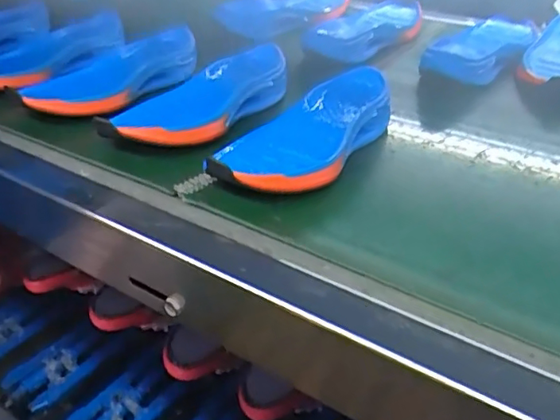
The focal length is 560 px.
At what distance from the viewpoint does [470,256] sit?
0.413 metres

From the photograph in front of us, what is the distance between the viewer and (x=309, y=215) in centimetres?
45.9

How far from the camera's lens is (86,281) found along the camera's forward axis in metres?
0.880

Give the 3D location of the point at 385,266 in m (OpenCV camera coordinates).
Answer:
(0.076, 0.040, 0.406)

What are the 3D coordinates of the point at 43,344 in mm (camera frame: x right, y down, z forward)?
(-363, 207, 865)

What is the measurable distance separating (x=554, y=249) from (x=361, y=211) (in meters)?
0.148

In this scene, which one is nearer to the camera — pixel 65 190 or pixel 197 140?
pixel 65 190

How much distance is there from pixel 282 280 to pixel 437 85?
0.389 metres

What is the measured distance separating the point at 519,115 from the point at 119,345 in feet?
2.107

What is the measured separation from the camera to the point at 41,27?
0.767 meters

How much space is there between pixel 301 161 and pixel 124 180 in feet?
0.525

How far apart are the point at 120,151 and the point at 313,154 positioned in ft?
0.611

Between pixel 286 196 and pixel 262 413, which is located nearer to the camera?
pixel 286 196

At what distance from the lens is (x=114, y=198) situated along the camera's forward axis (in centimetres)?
48.6

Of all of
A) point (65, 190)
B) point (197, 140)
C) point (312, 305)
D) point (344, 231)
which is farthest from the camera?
point (197, 140)

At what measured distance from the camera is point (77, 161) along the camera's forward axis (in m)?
0.530

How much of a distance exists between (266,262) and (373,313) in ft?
0.286

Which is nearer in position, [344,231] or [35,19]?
[344,231]

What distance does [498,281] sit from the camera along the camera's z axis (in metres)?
0.388

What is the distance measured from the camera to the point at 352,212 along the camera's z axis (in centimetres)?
46.6

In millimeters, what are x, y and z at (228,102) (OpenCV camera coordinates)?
(-51, -108, 564)

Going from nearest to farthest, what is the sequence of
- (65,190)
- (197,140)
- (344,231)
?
(344,231)
(65,190)
(197,140)

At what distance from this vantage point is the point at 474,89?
0.661 metres
